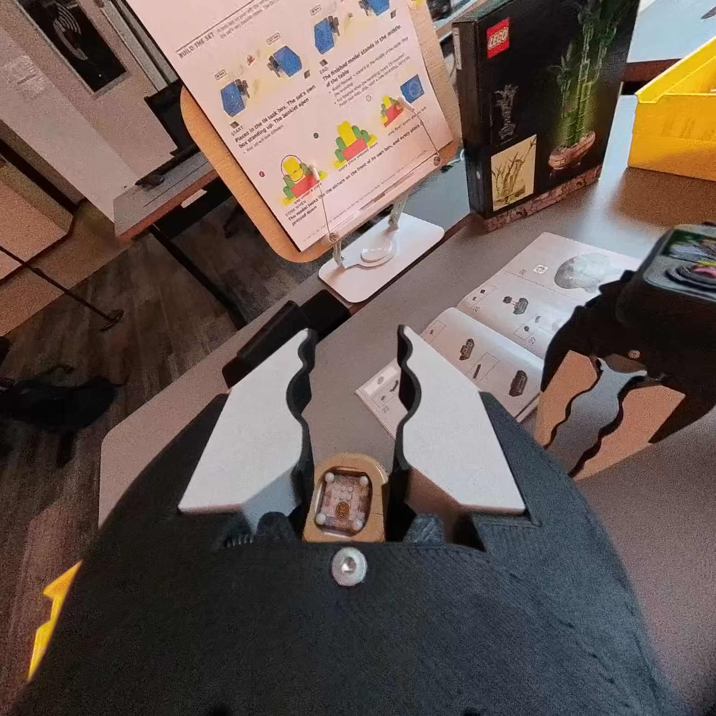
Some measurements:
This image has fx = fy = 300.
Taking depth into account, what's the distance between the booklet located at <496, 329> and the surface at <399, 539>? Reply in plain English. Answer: The vector from the booklet located at <496, 329> to the surface at <399, 539> has a length of 0.282 meters.
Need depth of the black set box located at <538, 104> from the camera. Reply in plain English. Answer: The distance between the lens and the black set box located at <538, 104> is 0.391 meters.
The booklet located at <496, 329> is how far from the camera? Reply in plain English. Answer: The image puts the booklet located at <496, 329> at a depth of 0.401 meters.
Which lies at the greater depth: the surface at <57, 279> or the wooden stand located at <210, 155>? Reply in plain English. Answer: In terms of distance to the camera, between the surface at <57, 279> and the wooden stand located at <210, 155> the larger belongs to the surface at <57, 279>.
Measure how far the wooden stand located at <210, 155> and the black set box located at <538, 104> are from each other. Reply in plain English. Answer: The wooden stand located at <210, 155> and the black set box located at <538, 104> are 0.421 meters apart.
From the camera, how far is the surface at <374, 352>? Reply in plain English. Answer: The distance from the camera to the surface at <374, 352> comes out to 0.461 meters.
